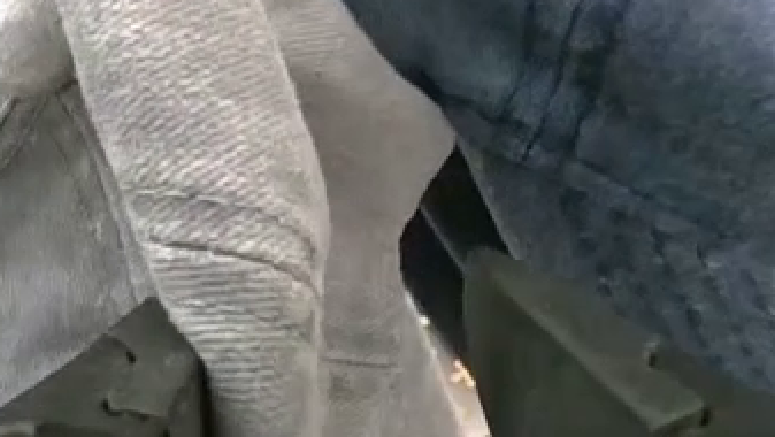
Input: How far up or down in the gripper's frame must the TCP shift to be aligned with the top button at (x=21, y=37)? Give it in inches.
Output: up: 1.2
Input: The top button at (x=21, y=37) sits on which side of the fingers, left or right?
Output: left
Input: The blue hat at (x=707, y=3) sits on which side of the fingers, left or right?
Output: right
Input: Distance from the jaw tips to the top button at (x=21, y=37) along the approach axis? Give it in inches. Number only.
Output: 0.9
